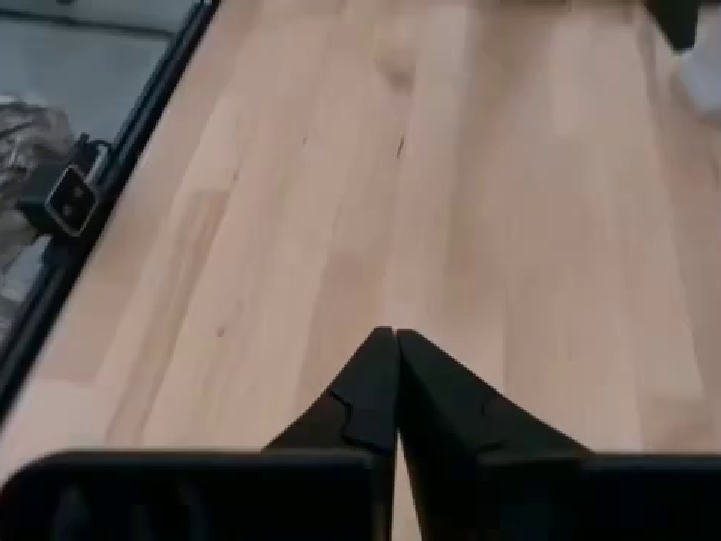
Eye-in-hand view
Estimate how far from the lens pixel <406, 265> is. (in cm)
Approx. 38.9 cm.
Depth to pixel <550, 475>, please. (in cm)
Approx. 4.2 cm.
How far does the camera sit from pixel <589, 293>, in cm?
Approx. 38.2 cm.
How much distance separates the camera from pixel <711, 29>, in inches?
Approx. 18.2 in.
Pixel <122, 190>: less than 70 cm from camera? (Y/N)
Y.
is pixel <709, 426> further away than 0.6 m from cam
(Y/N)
N.
